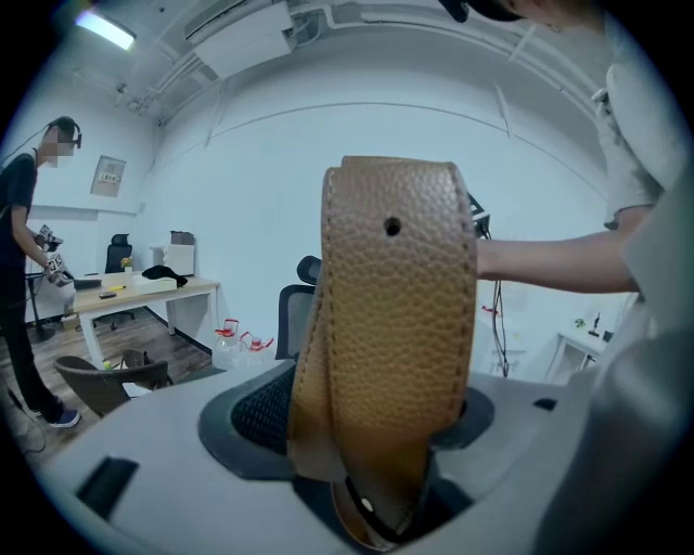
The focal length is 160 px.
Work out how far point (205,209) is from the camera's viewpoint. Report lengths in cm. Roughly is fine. 106 cm
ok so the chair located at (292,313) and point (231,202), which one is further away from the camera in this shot point (231,202)
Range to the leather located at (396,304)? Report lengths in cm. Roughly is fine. 6 cm
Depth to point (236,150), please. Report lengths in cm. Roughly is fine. 98 cm
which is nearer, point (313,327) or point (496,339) point (313,327)
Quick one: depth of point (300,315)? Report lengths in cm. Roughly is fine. 71 cm
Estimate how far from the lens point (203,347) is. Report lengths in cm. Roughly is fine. 120 cm
